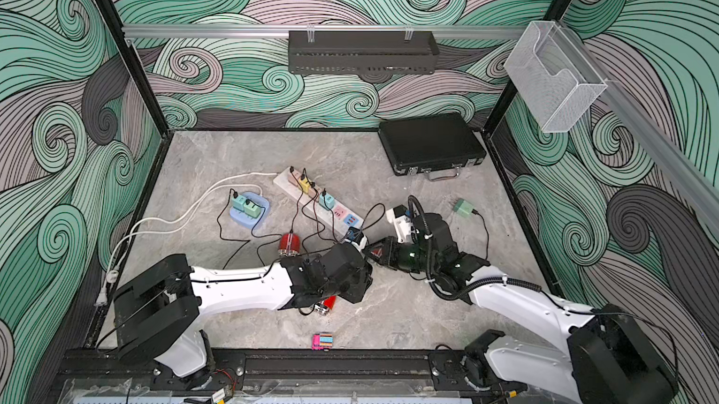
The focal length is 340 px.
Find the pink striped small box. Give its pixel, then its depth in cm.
(319, 341), 76.5 cm
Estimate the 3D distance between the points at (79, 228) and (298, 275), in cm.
59.0
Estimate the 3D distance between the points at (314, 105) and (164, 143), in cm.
57.6
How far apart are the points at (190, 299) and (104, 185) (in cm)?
65.5
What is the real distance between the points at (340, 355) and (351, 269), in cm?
29.9
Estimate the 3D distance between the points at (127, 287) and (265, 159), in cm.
70.7
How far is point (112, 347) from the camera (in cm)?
78.7
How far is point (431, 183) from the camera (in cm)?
108.3
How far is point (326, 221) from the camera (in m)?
0.970
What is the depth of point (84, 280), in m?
0.848
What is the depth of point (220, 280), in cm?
49.2
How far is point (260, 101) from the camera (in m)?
1.191
